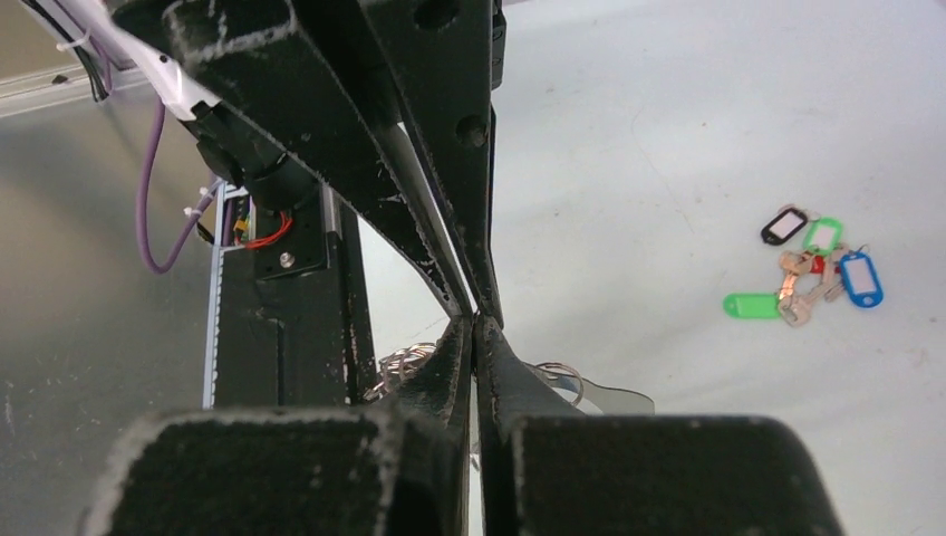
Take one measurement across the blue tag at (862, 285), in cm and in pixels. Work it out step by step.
Real span ≈ 4.6 cm
Edges: (851, 254), (871, 307)
Span in pixels = √((871 − 851)² + (307 − 254)²) = 57 px
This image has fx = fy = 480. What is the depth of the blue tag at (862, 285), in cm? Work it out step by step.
Distance from the camera = focal length × real span / span in pixels = 480 × 4.6 / 57 = 38.7 cm
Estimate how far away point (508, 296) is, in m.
0.434
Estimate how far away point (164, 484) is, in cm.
3.1
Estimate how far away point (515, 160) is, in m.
0.506
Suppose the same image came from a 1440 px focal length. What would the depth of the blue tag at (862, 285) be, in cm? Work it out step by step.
Distance from the camera = focal length × real span / span in pixels = 1440 × 4.6 / 57 = 116.2 cm
